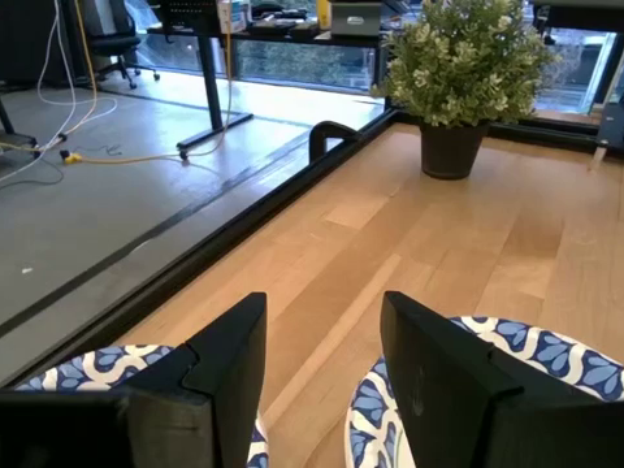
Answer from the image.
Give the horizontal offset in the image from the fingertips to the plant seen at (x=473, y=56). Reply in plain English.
It comes to 18.7 cm right.
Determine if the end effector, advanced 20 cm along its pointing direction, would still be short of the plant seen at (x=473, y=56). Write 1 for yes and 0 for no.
1
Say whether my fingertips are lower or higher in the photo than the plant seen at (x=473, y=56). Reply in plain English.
The fingertips are lower in the photo.
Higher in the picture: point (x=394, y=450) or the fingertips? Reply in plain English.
The fingertips are higher in the picture.
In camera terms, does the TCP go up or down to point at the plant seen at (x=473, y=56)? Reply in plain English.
Up from the camera's view.
